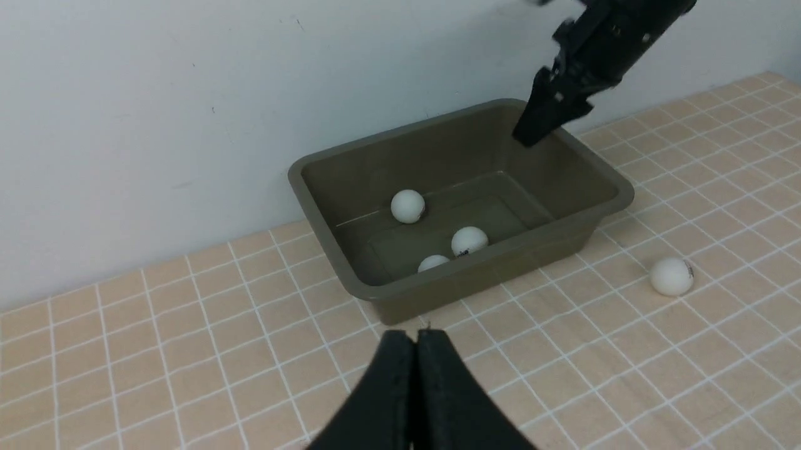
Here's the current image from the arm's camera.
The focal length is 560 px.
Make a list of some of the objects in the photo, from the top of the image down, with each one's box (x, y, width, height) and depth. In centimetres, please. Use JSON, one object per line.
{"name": "dark olive bin", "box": [288, 99, 346, 226], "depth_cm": 67.9}
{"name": "white ball", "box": [390, 189, 35, 35], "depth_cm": 64.1}
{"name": "white ball", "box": [451, 226, 37, 31], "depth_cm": 59.2}
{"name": "white ball", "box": [417, 254, 33, 18], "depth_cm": 56.8}
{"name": "white ball", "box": [650, 258, 44, 38], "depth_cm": 56.2}

